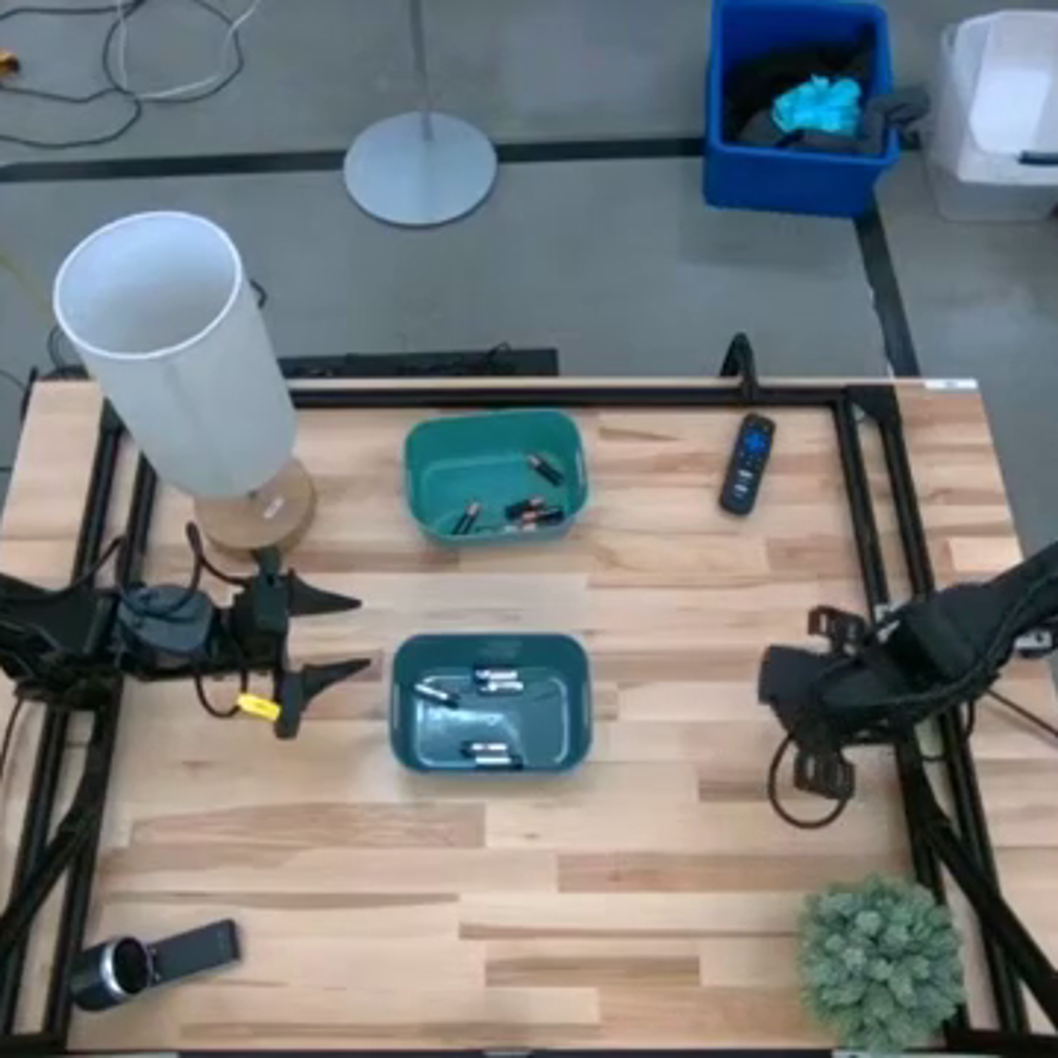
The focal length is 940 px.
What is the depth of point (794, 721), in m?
0.782
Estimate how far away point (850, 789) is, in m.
0.846
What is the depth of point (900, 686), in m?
0.749
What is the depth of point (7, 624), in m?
0.791
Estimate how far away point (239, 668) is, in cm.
86.8
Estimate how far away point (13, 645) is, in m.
0.875
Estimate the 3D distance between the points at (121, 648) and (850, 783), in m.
0.659
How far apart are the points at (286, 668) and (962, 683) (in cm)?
57.2
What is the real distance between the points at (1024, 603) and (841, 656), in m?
0.170
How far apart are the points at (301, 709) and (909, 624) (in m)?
0.517
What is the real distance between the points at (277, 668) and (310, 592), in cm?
8.2
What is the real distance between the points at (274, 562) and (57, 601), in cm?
19.4
